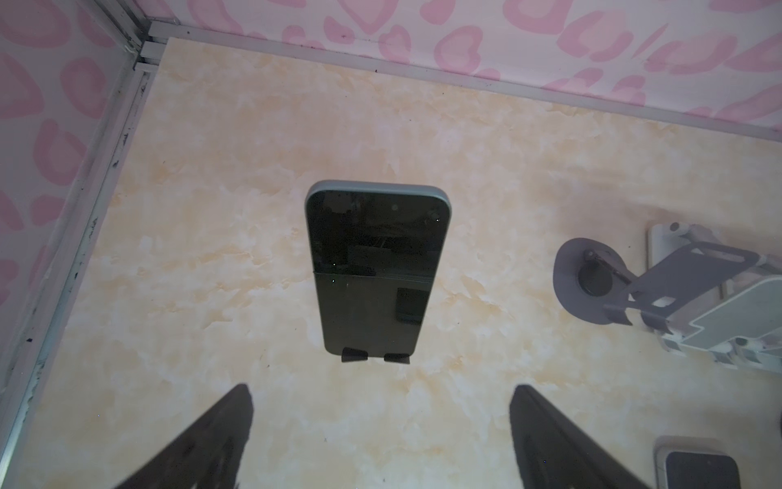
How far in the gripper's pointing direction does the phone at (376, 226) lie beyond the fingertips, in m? about 0.064 m
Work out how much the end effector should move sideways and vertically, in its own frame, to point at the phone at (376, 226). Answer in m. 0.003 m left, 0.033 m up
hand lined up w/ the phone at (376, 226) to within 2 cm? no
